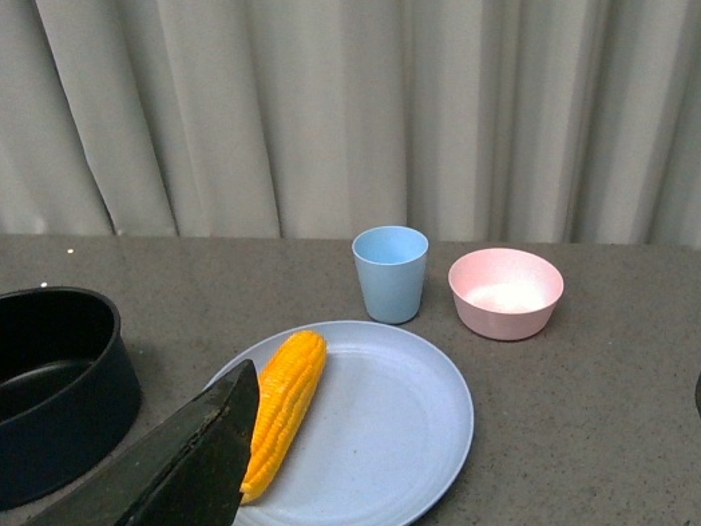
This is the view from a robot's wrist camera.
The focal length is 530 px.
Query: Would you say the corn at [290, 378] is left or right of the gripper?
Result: Easy: left.
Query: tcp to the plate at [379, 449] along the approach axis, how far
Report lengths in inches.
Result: The plate at [379, 449] is 8.3 inches ahead.
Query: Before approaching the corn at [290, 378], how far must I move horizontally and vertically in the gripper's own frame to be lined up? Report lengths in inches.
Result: Shift 4.5 inches left and 9.0 inches down.
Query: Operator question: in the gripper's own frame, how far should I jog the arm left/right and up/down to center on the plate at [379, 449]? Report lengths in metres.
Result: Move 0.043 metres left and 0.273 metres down.
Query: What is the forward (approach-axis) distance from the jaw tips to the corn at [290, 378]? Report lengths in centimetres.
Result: 24.3 centimetres more.
